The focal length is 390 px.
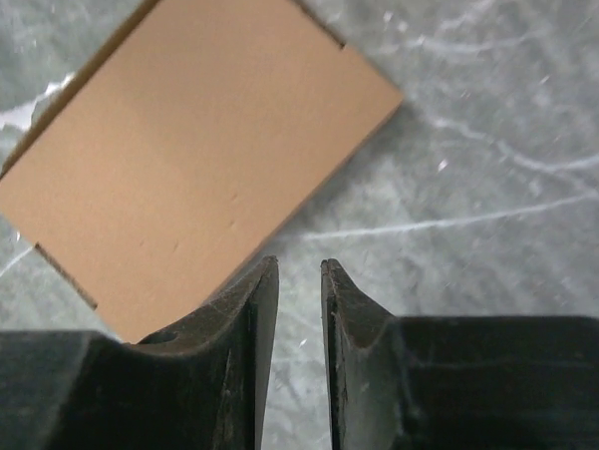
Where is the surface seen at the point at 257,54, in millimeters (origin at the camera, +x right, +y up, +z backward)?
(-22, 89, -204)

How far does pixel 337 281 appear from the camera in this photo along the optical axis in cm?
11.3

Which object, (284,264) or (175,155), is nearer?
(175,155)

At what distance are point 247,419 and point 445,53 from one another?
0.719 feet

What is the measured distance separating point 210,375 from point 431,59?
223 mm

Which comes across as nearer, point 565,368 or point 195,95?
point 565,368

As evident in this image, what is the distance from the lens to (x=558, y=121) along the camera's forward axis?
217 millimetres

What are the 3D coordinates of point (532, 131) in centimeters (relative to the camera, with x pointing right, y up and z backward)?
(13.5, 5.4, -21.9)

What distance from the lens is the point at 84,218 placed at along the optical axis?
0.718 ft

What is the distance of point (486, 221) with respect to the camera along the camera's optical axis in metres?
0.22

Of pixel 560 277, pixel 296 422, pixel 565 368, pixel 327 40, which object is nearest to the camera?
pixel 565 368

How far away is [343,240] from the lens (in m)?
0.23

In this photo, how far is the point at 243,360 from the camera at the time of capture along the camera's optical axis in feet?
0.27

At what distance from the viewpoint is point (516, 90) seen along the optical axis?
219 mm

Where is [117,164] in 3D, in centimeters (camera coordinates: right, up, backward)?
(-9.9, 3.3, -21.5)

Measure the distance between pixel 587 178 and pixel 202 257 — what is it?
22.1 centimetres

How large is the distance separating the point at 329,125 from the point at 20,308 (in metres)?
0.23

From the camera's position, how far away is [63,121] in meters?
0.22

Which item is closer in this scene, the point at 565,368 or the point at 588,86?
the point at 565,368

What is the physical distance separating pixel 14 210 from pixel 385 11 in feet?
0.79

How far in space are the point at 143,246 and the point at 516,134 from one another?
8.67 inches

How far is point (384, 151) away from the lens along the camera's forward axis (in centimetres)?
22.9

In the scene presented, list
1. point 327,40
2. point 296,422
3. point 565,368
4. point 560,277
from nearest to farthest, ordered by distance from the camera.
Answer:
point 565,368 < point 327,40 < point 560,277 < point 296,422
